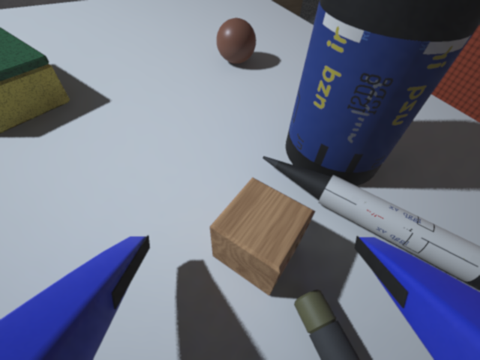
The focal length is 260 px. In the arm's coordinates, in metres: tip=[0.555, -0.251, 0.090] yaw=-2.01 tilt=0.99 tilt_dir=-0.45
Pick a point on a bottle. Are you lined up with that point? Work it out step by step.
Bottle: at (371, 79)
Going straight down, the gripper lands at: (250, 260)
Gap right in the image ≈ 0.050 m
Gap up in the image ≈ 0.051 m
Image right, in the arm's axes = (cos(yaw), sin(yaw)) = (cos(-2.01), sin(-2.01)) = (-0.425, -0.905)
Image up, in the arm's axes = (-sin(yaw), cos(yaw)) = (0.905, -0.425)
Move = gap right × image right + gap up × image up = 0.050 × (-0.425, -0.905) + 0.051 × (0.905, -0.425) = (0.025, -0.067) m
Goal = tip + move = (0.555, -0.251) + (0.025, -0.067) = (0.580, -0.318) m
Distance to move = √(0.025² + (-0.067)²) = 0.072 m
Lined up (within 0.02 m)? 0.072 ≥ 0.02, so no
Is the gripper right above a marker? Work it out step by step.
Marker: at (390, 222)
Going straight down, the gripper lands at: (250, 260)
Gap right in the image ≈ 0.073 m
Gap up in the image ≈ 0.013 m
Image right, in the arm's axes = (cos(yaw), sin(yaw)) = (cos(-2.01), sin(-2.01)) = (-0.425, -0.905)
Image up, in the arm's axes = (-sin(yaw), cos(yaw)) = (0.905, -0.425)
Move = gap right × image right + gap up × image up = 0.073 × (-0.425, -0.905) + 0.013 × (0.905, -0.425) = (-0.019, -0.072) m
Goal = tip + move = (0.555, -0.251) + (-0.019, -0.072) = (0.536, -0.323) m
Distance to move = √((-0.019)² + (-0.072)²) = 0.074 m
Lined up (within 0.02 m)? 0.074 ≥ 0.02, so no
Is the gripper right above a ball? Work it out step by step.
Ball: at (236, 40)
Going straight down, the gripper lands at: (250, 260)
Gap right in the image ≈ -0.007 m
Gap up in the image ≈ 0.198 m
Image right, in the arm's axes = (cos(yaw), sin(yaw)) = (cos(-2.01), sin(-2.01)) = (-0.425, -0.905)
Image up, in the arm's axes = (-sin(yaw), cos(yaw)) = (0.905, -0.425)
Move = gap right × image right + gap up × image up = -0.007 × (-0.425, -0.905) + 0.198 × (0.905, -0.425) = (0.182, -0.078) m
Goal = tip + move = (0.555, -0.251) + (0.182, -0.078) = (0.737, -0.329) m
Distance to move = √(0.182² + (-0.078)²) = 0.198 m
Lined up (within 0.02 m)? 0.198 ≥ 0.02, so no
